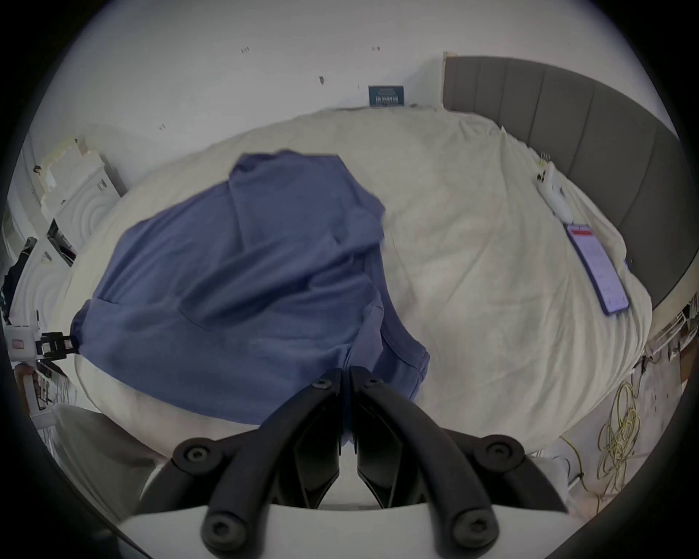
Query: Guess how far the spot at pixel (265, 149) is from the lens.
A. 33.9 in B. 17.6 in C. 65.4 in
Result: B
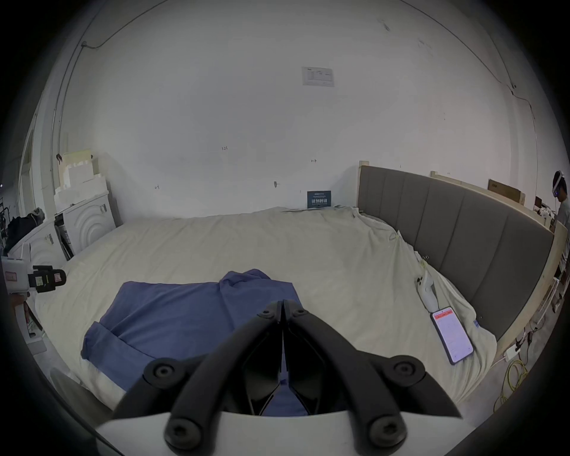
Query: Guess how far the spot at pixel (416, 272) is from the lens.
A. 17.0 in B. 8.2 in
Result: A
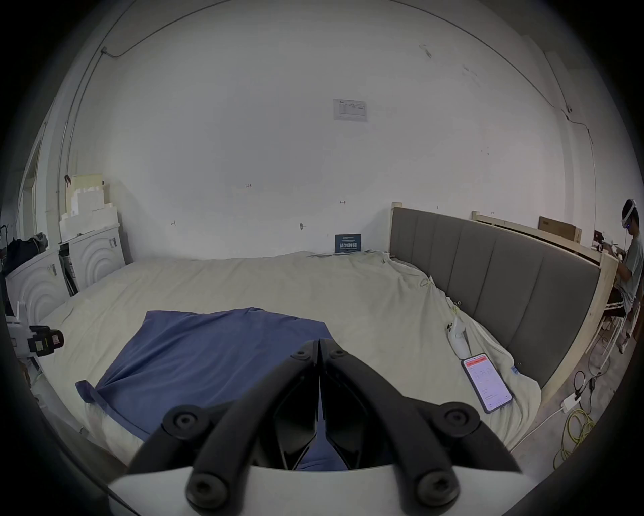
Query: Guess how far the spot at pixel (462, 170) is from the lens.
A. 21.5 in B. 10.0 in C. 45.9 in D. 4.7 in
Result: C
